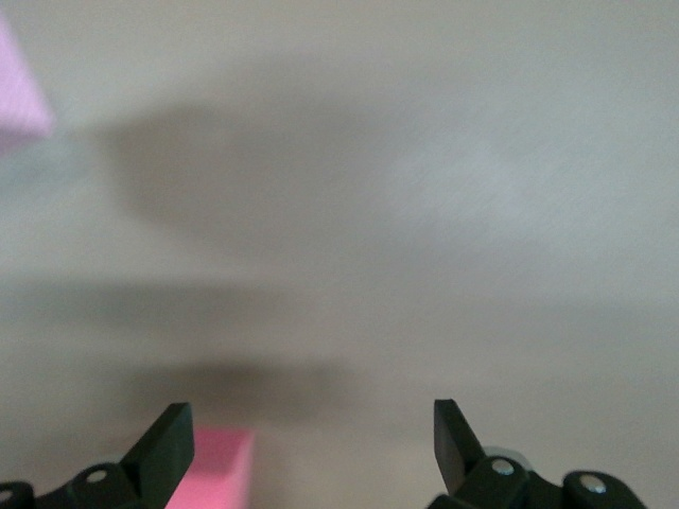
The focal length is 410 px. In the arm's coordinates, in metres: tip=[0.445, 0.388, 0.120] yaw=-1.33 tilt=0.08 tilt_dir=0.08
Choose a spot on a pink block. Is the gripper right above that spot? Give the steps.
Pink block: pixel (215, 483)
Where the gripper would land: (322, 334)
Error right in the picture ≈ -0.069 m
Error up in the picture ≈ -0.086 m
Picture right, in the arm's axes = (cos(yaw), sin(yaw)) = (cos(-1.33), sin(-1.33)) = (0.238, -0.971)
Picture up, in the arm's axes = (-sin(yaw), cos(yaw)) = (0.971, 0.238)
Move = error right · picture right + error up · picture up = -0.069 · (0.238, -0.971) + (-0.086) · (0.971, 0.238) = (-0.100, 0.047) m
Goal = tip + move = (0.445, 0.388) + (-0.100, 0.047) = (0.345, 0.435) m
Length of the move = √((-0.100)² + 0.047²) = 0.110 m
Lined up (within 0.02 m)? 0.110 ≥ 0.02, so no
